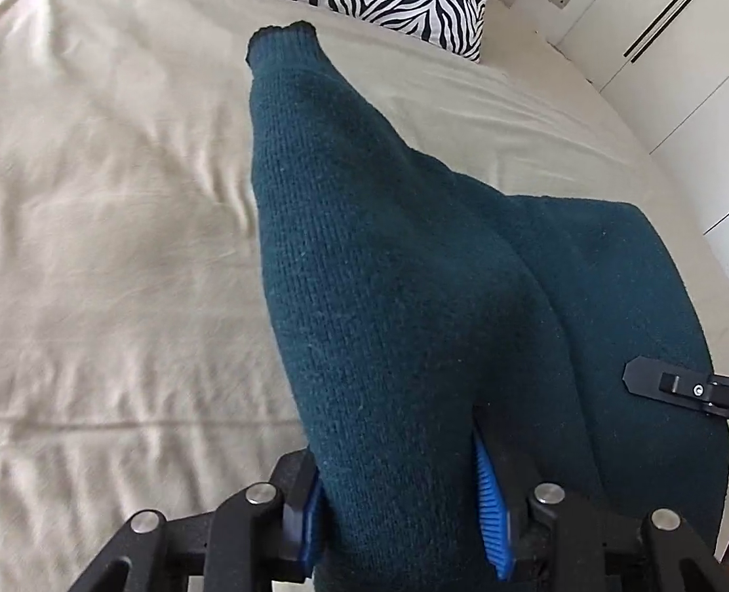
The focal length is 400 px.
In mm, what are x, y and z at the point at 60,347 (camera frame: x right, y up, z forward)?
(-169, -26, 175)

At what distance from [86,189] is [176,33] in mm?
279

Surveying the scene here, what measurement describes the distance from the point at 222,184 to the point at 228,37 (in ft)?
0.865

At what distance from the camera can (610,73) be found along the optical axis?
5.568ft

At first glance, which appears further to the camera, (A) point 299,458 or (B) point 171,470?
(B) point 171,470

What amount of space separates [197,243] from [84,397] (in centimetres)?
12.4

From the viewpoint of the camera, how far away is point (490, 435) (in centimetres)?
9.8

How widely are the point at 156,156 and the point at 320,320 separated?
258 mm

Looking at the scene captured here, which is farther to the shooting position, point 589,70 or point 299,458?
point 589,70

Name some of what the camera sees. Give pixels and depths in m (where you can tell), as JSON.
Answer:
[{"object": "dark teal knitted sweater", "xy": [401, 253]}, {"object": "beige bed", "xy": [73, 253], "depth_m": 0.204}]

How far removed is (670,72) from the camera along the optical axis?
1.372 m

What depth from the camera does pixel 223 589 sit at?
5.0 cm

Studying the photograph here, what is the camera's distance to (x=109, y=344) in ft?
0.627

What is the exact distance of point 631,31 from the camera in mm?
1508

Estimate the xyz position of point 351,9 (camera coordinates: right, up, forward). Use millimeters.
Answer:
(-37, 533, 612)

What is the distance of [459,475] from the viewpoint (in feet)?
0.306

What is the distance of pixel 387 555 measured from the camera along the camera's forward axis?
83 millimetres
